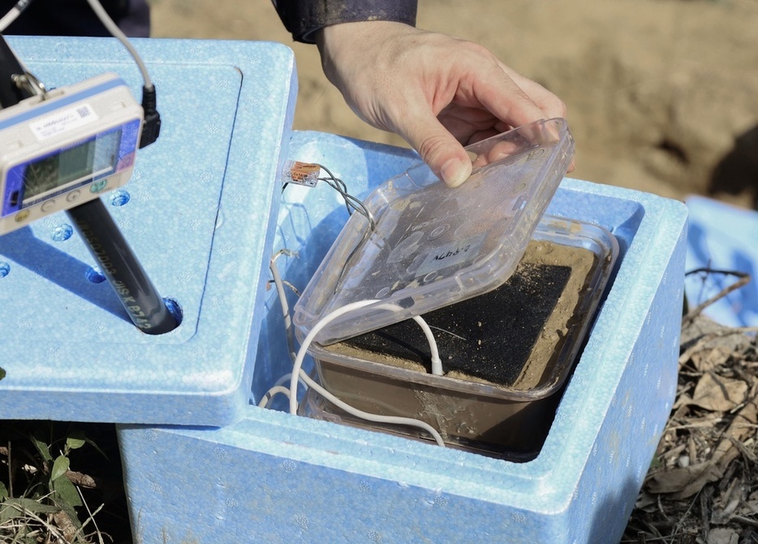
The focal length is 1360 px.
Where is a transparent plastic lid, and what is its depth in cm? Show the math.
Location: (437, 235)
Opposite edges: (296, 328), (571, 143)
Size in pixels = sqrt((571 - 296)^2 + (328 - 143)^2) = 331 px
Actual size ≈ 17.7 cm
Distance from the camera = focal length * actual size / size in pixels = 1360 * 17.7 / 331 = 72.7 cm
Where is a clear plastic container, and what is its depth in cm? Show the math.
Location: (471, 377)
Opposite edges: (313, 416), (618, 251)
Size in pixels = sqrt((618 - 313)^2 + (416 - 251)^2) = 347 px
Actual size ≈ 18.2 cm
Distance from the camera = focal length * actual size / size in pixels = 1360 * 18.2 / 347 = 71.3 cm
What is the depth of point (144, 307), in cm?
62.8
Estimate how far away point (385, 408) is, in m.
0.732
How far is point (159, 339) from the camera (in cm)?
64.3
